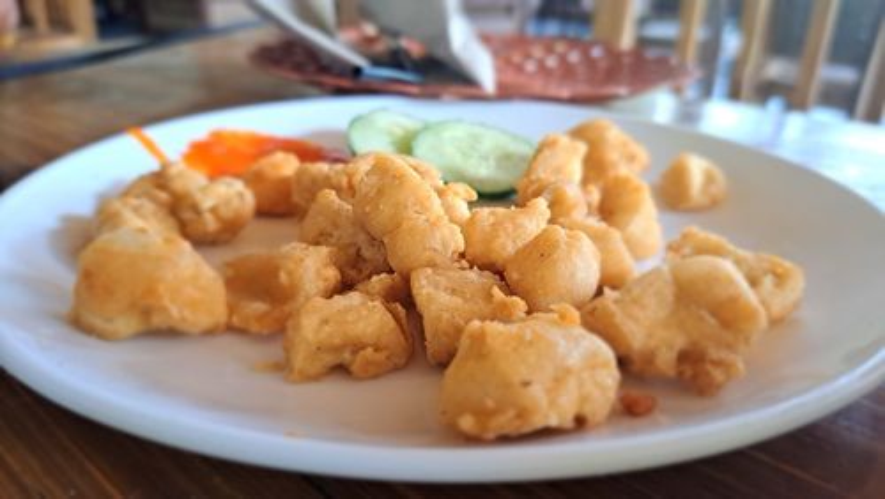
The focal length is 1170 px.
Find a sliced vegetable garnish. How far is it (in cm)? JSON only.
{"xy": [475, 154], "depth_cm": 43.6}
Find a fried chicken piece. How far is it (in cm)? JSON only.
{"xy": [682, 322], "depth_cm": 32.0}
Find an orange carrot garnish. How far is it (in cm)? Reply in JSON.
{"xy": [246, 151], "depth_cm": 46.3}
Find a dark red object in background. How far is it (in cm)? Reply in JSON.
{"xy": [510, 64], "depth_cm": 58.9}
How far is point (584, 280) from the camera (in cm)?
33.8
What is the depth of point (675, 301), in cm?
32.3
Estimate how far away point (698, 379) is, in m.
0.313
